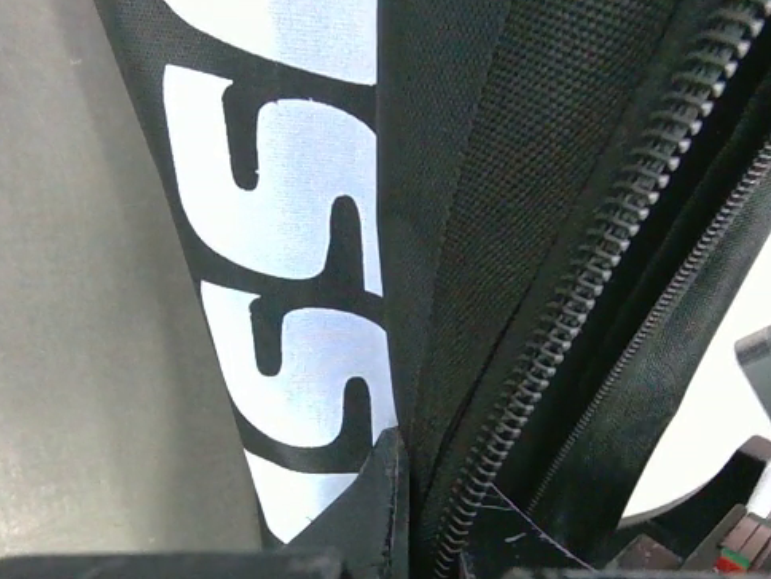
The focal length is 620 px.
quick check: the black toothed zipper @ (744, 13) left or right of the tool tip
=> right
